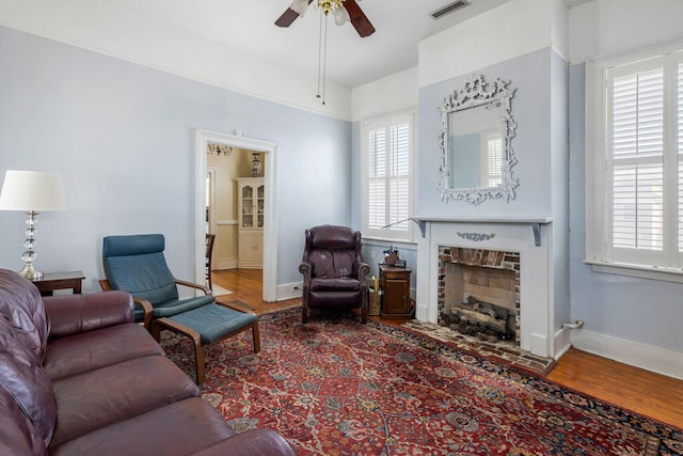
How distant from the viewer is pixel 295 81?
15.5ft

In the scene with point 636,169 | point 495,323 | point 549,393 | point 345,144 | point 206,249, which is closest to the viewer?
point 549,393

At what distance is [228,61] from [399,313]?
3.78 m

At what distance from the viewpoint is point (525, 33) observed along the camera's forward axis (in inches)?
119

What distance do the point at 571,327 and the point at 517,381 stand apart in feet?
3.43

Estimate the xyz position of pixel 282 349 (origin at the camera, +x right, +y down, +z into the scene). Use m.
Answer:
(-0.55, 1.13, 3.03)

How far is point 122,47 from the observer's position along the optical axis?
3.29m

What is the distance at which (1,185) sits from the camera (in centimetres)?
277

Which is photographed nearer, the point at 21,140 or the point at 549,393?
the point at 549,393

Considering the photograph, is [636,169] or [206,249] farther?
[206,249]

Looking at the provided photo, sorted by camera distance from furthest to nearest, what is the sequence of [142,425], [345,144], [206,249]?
[345,144]
[206,249]
[142,425]

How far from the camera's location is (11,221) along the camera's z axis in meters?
2.81

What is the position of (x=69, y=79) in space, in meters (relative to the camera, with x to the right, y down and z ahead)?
(-2.52, -1.38, 3.02)

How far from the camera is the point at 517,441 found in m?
1.83

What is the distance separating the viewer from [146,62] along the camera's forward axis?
3.45m

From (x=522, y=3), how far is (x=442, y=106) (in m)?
1.11

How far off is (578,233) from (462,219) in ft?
3.45

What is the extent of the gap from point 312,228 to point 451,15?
9.88 ft

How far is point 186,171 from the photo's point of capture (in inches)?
149

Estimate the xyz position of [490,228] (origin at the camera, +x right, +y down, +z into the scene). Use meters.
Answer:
(1.50, 0.00, 3.28)

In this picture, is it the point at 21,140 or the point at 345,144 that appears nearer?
the point at 21,140

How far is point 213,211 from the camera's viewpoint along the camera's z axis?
276 inches

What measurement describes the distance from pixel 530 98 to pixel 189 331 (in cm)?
354
